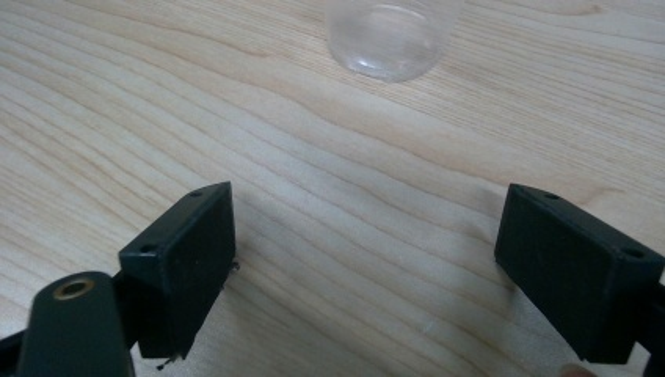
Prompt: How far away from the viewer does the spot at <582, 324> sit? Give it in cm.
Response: 6.6 cm.

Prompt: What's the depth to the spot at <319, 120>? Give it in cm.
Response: 12.6 cm.

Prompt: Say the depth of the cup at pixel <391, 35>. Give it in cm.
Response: 14.5 cm.

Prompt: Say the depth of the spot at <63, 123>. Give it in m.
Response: 0.126 m.

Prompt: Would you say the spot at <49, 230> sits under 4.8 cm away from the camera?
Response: No.

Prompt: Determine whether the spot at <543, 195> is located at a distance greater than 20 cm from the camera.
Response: No.

